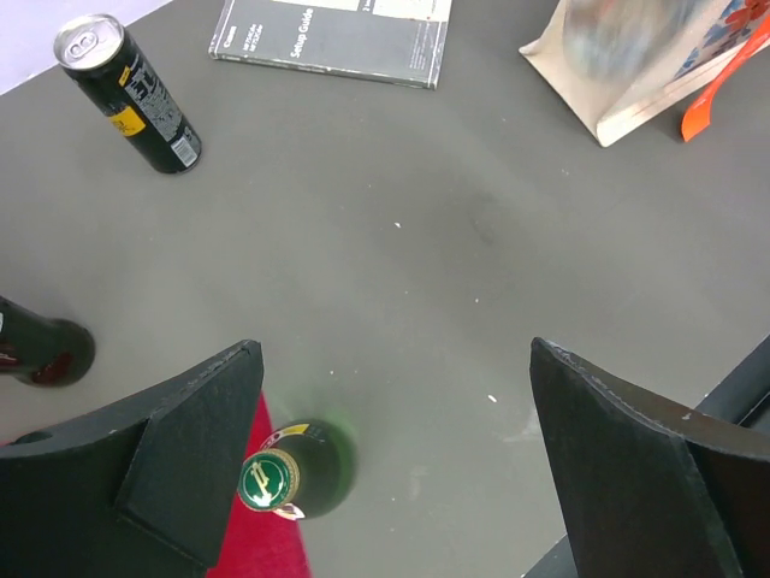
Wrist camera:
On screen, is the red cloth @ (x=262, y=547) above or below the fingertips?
Below.
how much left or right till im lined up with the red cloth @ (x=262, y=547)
Left: 0.104 meters.
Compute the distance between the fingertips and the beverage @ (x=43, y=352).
~0.355 meters.
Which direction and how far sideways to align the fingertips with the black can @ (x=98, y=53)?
Left: 0.223 meters.
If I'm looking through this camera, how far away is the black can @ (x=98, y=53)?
~0.347 meters.
